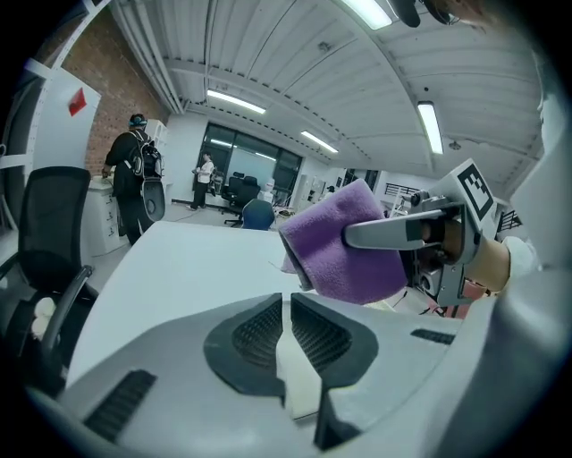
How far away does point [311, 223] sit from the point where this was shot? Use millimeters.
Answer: Maybe 138 millimeters.
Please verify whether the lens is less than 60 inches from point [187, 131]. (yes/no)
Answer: No.
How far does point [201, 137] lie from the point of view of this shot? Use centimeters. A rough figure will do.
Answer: Approximately 312 centimeters.
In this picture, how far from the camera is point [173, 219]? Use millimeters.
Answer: I'd estimate 2319 millimeters.
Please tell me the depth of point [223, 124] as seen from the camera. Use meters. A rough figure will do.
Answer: Depth: 3.30 meters.
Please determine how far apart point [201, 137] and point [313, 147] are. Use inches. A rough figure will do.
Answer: They're about 144 inches apart.
